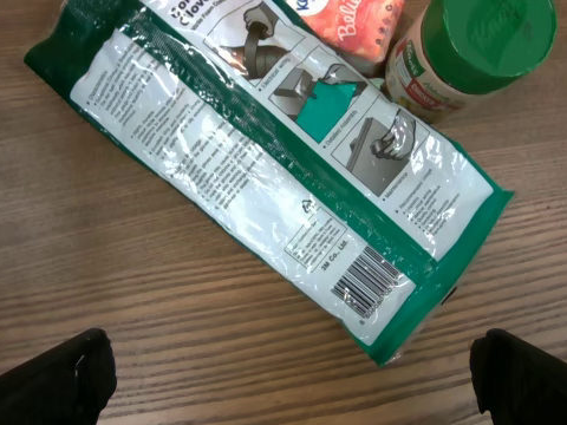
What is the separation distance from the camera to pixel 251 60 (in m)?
0.214

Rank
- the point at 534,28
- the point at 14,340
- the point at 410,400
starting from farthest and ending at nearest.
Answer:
the point at 410,400 → the point at 14,340 → the point at 534,28

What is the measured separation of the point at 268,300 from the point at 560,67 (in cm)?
28.7

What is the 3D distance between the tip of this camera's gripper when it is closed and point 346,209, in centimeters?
13.8

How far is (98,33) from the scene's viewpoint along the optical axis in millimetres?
223

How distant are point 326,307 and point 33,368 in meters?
0.177

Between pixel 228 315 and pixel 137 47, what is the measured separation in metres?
0.171

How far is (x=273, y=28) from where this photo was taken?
22.3 cm

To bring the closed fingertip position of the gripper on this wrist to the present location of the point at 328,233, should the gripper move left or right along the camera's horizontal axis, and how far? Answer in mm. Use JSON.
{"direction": "right", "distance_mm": 24}

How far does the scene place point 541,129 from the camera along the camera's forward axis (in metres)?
0.285

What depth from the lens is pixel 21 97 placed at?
24.9 cm

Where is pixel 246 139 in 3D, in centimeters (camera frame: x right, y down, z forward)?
(-2.1, -4.1, 21.9)

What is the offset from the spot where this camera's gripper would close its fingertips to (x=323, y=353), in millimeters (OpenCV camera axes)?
(24, 62, 163)

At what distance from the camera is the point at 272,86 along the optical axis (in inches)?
8.47

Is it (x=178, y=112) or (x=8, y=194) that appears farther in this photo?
(x=8, y=194)

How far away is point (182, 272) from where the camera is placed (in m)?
0.252

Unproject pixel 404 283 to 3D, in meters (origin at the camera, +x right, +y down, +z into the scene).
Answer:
(0.074, 0.044, 0.232)

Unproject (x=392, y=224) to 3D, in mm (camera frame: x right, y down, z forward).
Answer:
(65, 7, 227)

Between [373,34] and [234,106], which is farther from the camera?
[373,34]

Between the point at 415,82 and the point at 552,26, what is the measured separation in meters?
0.074

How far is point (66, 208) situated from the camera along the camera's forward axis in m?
0.247

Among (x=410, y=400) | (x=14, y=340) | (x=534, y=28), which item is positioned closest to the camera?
(x=534, y=28)

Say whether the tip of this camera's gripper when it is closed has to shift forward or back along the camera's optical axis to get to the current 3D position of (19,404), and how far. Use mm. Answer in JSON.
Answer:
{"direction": "back", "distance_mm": 28}

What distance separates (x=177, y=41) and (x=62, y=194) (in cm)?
12.1

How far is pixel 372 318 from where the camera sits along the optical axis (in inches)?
9.15

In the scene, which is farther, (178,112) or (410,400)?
(410,400)

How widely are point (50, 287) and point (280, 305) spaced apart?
0.145m
